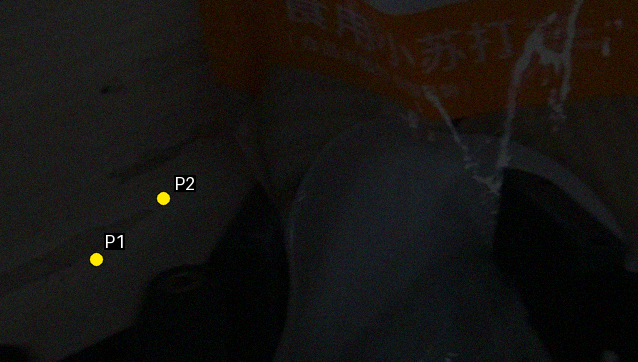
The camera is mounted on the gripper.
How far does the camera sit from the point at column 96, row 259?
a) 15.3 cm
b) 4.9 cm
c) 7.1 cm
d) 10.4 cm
d
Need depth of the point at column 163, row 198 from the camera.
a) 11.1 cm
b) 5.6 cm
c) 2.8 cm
a
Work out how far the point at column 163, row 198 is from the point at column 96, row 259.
2.0 cm.
